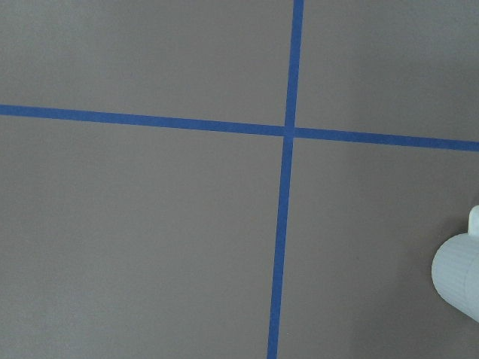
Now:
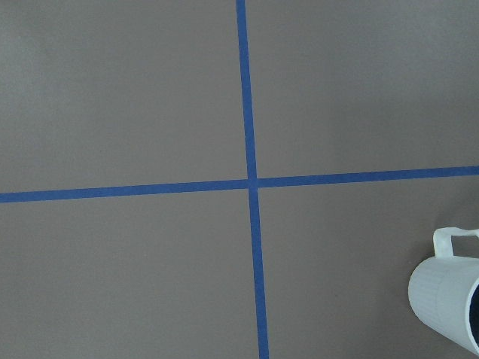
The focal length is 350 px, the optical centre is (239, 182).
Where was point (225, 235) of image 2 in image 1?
[253, 182]
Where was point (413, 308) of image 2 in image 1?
[434, 283]
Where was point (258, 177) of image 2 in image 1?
[296, 126]
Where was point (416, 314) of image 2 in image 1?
[436, 288]
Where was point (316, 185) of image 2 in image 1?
[356, 143]
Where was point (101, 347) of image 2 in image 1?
[113, 277]
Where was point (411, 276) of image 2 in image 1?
[439, 250]
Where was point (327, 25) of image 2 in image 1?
out of view
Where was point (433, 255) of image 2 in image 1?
[466, 232]
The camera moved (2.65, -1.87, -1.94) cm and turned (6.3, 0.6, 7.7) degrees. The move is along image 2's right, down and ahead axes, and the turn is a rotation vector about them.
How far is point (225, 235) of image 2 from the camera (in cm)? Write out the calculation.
Match in image 1: (253, 182)
Lens distortion: small
With the camera's turn undone = (253, 182) rotated by (-6.3, -0.6, -7.7) degrees = (252, 219)
Parallax in x = 252 - 225 = 27 px
Pixels from centre = 252 - 239 = 13 px
Depth = (focal length * move right - pixels from centre * move ahead) / parallax = (350 * 2.65 - 13 * (-1.94)) / 27 = (927.5 - (-25.22)) / 27 = 952.72 / 27 = 35.3 cm
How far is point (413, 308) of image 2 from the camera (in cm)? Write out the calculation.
Match in image 1: (434, 283)
Lens distortion: small
With the camera's turn undone = (434, 283) rotated by (-6.3, -0.6, -7.7) degrees = (451, 297)
Parallax in x = 451 - 413 = 38 px
Pixels from centre = 451 - 239 = 212 px
Depth = (focal length * move right - pixels from centre * move ahead) / parallax = (350 * 2.65 - 212 * (-1.94)) / 38 = (927.5 - (-411.28)) / 38 = 1338.78 / 38 = 35.2 cm
